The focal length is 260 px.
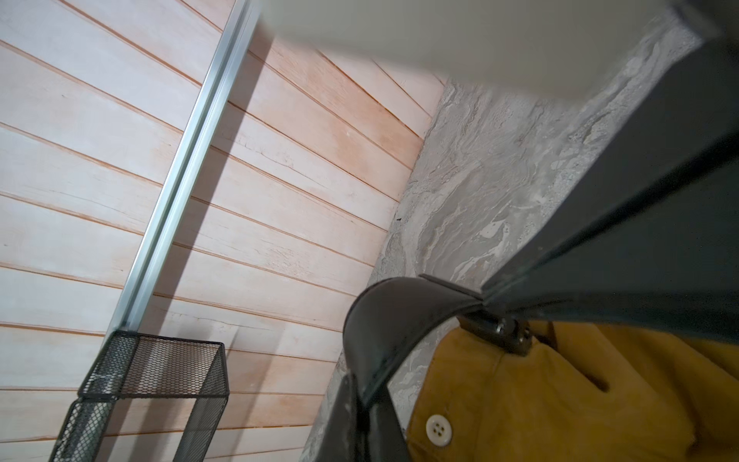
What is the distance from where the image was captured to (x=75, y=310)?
314 mm

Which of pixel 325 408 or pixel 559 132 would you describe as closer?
pixel 559 132

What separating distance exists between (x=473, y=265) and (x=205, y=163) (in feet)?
1.337

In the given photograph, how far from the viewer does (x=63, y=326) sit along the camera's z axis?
1.022 ft

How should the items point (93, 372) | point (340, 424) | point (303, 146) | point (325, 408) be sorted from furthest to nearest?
point (325, 408) > point (303, 146) > point (93, 372) > point (340, 424)

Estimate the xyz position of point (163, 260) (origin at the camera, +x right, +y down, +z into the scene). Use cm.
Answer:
(-24.9, 2.8, 32.3)

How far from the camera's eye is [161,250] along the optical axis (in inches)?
12.60

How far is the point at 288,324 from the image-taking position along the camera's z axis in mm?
467

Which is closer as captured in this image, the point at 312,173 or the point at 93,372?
the point at 93,372

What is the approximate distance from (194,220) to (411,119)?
0.417 metres

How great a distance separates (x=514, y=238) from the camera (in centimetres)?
34.6

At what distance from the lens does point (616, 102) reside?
0.993 feet

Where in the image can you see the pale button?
(439, 429)

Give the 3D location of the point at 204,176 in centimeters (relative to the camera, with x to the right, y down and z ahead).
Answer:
(-22.3, -8.0, 36.6)

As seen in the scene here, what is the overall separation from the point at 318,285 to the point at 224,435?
0.916ft

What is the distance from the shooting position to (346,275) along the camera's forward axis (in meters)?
0.515

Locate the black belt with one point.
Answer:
(384, 304)

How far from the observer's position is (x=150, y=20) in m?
0.309

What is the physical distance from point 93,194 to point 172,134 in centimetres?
11.2
